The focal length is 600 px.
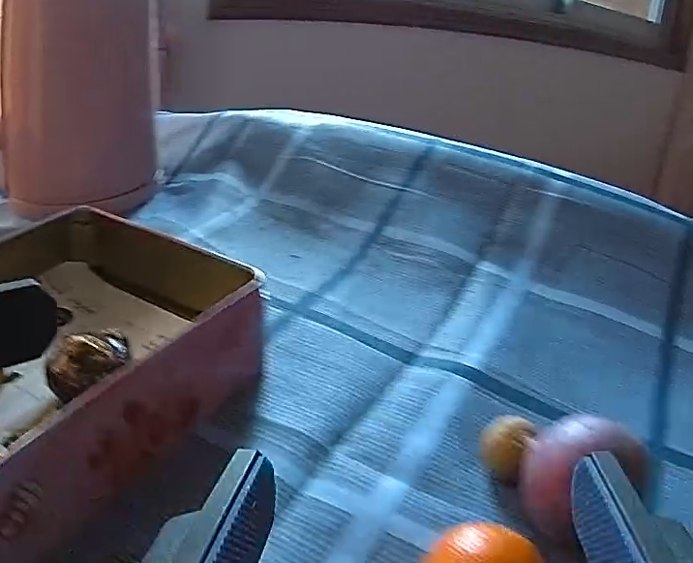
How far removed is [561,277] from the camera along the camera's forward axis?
36.7 cm

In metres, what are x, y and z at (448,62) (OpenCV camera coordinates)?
(0.250, -0.564, 1.439)

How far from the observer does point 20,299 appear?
0.118 metres

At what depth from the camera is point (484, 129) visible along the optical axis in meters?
1.609

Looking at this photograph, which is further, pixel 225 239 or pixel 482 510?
pixel 225 239

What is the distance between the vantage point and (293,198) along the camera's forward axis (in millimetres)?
441

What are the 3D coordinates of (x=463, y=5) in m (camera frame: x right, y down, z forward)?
(0.285, -0.720, 1.407)

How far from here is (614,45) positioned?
1719 mm

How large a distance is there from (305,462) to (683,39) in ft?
7.733

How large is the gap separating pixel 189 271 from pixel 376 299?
11.3 cm

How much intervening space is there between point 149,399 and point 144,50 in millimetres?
311

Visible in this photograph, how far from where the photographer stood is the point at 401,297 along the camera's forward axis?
0.356m

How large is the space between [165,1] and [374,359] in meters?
0.992

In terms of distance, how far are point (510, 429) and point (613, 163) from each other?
203.6 cm

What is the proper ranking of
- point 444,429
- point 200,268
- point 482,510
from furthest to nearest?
point 200,268 > point 444,429 > point 482,510

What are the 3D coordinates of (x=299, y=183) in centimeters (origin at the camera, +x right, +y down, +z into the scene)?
(-3.6, -7.4, 44.9)

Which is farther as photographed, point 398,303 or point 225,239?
point 225,239

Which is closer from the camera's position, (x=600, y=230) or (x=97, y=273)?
(x=97, y=273)

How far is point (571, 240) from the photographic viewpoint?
1.255 feet

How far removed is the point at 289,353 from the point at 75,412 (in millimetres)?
135

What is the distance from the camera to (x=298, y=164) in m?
0.460

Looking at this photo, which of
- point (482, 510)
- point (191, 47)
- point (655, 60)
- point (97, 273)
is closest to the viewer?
point (482, 510)

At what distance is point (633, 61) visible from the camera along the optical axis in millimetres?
1806
